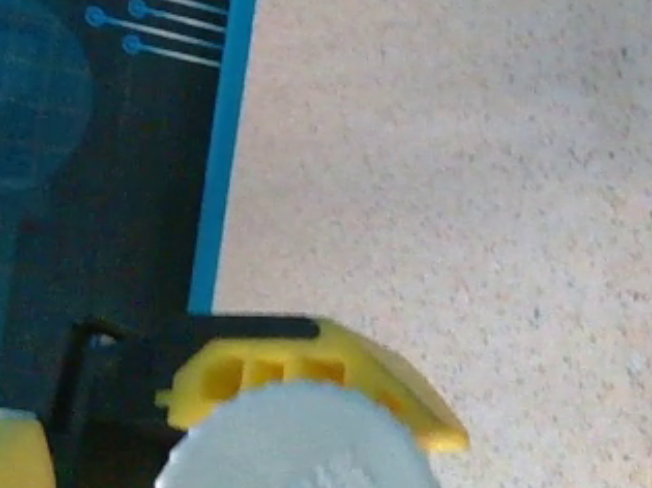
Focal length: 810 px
[request] From this vantage point, how far off is the point at (381, 273)? Tell me briefly.
[reply] Measured from the camera, the point at (381, 273) is 54.9 cm away.
[request] How far is the point at (425, 315) from where the picture was taken? Tell me briefly.
[reply] Along the camera's viewing axis, the point at (425, 315) is 50.7 cm out.
[request] Find the distance between the point at (197, 193) and the point at (381, 273). Tell me briefly.
[reply] The distance separating the point at (197, 193) and the point at (381, 273) is roughly 33.6 cm.
